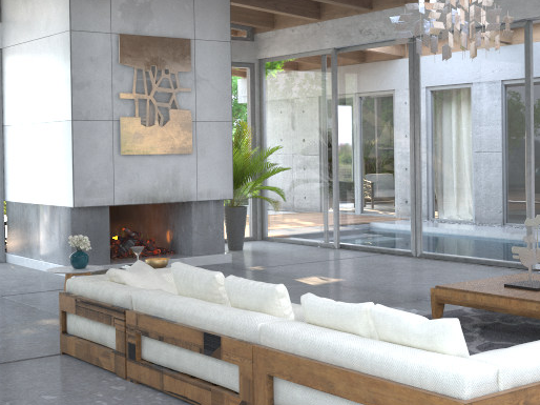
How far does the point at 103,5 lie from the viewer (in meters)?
10.4

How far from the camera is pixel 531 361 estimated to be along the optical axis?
144 inches

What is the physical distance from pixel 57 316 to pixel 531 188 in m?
5.19

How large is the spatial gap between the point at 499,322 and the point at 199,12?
18.8 feet

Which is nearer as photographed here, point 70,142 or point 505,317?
point 505,317

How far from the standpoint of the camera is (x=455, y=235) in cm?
1102

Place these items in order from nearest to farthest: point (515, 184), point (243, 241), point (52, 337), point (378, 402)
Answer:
point (378, 402) < point (52, 337) < point (515, 184) < point (243, 241)

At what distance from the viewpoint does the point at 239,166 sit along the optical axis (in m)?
12.6

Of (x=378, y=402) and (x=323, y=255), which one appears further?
(x=323, y=255)

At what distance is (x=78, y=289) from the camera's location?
6248 mm

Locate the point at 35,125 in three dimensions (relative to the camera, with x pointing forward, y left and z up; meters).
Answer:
(11.07, 2.73, 0.90)

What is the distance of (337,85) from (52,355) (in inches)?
284

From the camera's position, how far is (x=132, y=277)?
20.2 feet

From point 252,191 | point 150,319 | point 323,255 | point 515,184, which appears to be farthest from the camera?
point 252,191

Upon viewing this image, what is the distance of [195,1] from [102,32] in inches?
50.1

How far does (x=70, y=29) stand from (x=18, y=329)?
3.98 metres

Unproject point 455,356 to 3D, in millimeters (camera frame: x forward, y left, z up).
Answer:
(3757, -751, -621)

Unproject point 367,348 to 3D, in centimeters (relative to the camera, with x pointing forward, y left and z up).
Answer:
(391, -41, -61)

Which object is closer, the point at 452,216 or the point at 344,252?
the point at 452,216

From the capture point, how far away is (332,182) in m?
12.8

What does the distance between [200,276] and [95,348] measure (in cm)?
108

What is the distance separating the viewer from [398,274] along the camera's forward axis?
1005cm

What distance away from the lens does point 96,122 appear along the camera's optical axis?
10368 millimetres
